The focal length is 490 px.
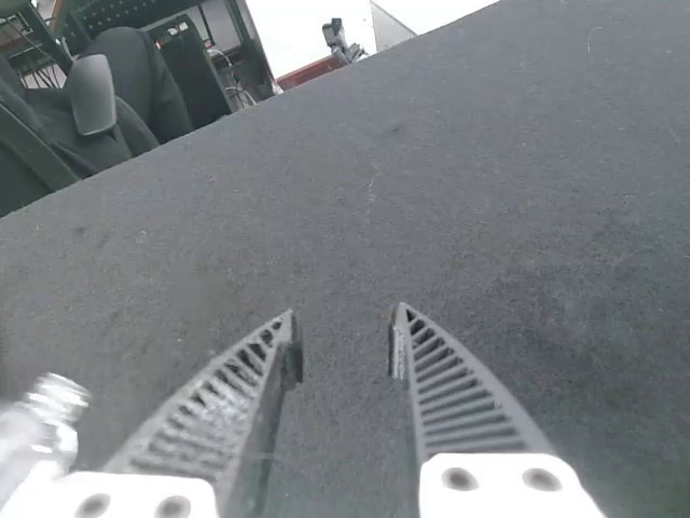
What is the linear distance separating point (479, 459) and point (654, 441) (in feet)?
0.487

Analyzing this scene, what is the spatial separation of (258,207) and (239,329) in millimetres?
92

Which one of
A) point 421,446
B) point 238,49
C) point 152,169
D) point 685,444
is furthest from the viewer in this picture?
point 238,49

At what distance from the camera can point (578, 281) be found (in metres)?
0.237

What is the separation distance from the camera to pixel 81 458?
0.245 metres

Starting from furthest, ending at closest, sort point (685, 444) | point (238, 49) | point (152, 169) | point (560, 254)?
point (238, 49)
point (152, 169)
point (560, 254)
point (685, 444)

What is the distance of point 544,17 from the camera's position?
376 mm

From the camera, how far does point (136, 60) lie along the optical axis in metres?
0.876

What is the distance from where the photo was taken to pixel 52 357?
290 millimetres

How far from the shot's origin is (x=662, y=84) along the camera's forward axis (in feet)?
0.992

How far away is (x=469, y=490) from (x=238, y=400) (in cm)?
4.9

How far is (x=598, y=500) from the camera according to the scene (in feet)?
0.594

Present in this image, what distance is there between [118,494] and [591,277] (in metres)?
0.225

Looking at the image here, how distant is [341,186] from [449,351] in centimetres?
21.1

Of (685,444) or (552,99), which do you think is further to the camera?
(552,99)

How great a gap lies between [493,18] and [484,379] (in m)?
0.368

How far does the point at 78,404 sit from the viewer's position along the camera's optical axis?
10.39 inches

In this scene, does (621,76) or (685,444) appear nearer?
(685,444)

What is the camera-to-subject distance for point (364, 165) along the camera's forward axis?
0.325 metres

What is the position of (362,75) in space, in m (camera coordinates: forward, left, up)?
(0.390, -0.020, 0.143)

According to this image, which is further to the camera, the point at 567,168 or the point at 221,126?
the point at 221,126

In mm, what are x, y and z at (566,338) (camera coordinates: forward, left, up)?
(222, -103, -38)

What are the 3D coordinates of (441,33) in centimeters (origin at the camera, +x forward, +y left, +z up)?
(39.7, -8.4, 17.8)
